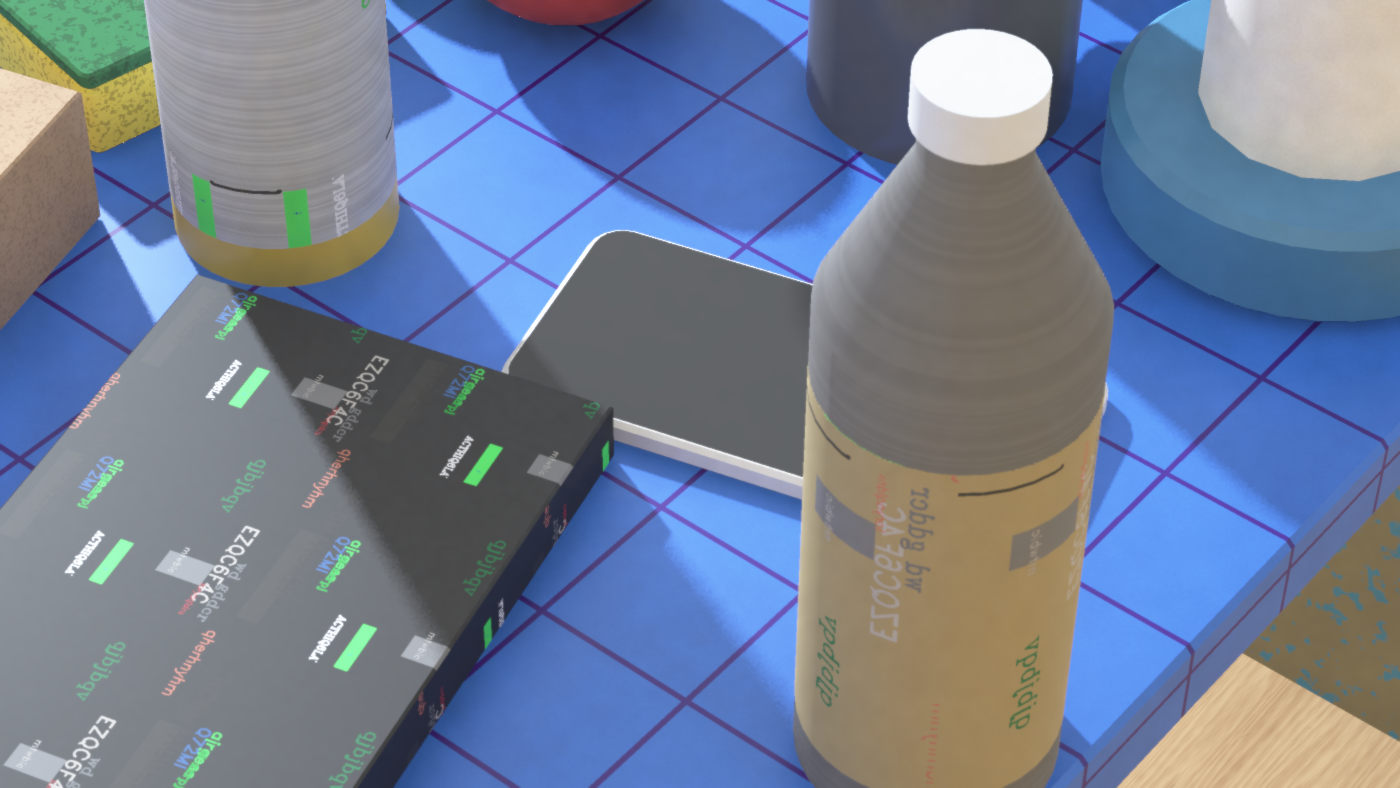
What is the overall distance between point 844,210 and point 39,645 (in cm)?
29.0

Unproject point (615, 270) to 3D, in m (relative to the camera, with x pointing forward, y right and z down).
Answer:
(0.970, -0.025, -0.036)

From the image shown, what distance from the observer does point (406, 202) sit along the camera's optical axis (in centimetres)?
100.4

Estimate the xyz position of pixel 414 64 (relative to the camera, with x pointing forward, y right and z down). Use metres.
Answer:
(1.052, -0.091, -0.105)

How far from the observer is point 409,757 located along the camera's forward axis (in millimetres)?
843

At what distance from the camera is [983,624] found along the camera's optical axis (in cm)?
77.5

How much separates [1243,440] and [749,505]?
0.142m

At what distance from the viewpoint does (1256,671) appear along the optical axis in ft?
6.812

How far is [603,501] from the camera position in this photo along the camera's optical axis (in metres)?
0.913

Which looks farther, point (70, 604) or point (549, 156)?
point (549, 156)

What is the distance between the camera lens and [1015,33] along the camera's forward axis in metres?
0.984

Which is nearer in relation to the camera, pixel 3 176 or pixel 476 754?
pixel 476 754

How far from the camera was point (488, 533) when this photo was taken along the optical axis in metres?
0.876

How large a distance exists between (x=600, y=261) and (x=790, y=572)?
129mm

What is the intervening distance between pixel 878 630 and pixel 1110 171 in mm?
258

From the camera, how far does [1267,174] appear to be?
962 mm

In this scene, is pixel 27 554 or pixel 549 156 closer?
pixel 27 554
